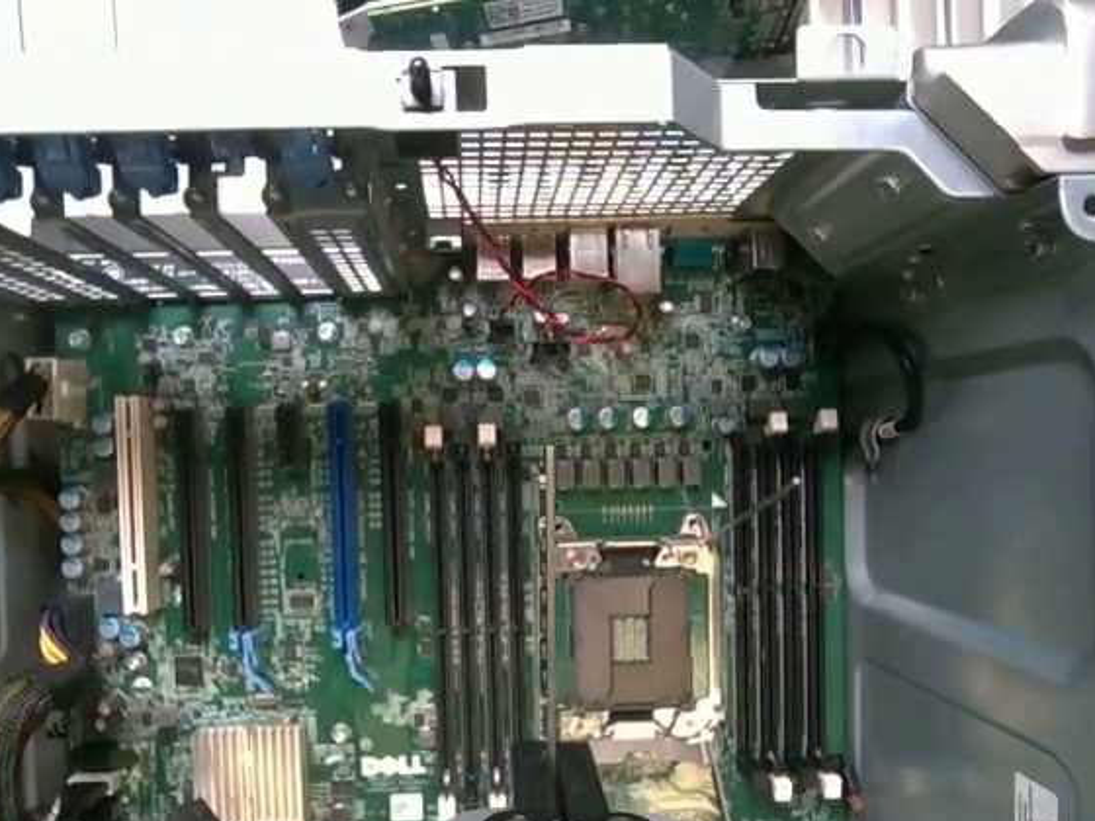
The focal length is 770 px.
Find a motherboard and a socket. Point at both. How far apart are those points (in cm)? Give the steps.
Motherboard: pixel (259, 391), depth ≈ 31.6 cm
Socket: pixel (636, 634), depth ≈ 32.1 cm
Difference across the image ≈ 18.5 cm
Depth difference = 32.1 - 31.6 = 0.5 cm
Straight-line distance = sqrt(difference across the image^2 + depth difference^2) = sqrt(18.5^2 + 0.5^2) = 18.5 cm
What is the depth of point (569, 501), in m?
0.32
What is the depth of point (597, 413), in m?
0.32
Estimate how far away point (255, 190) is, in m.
0.21
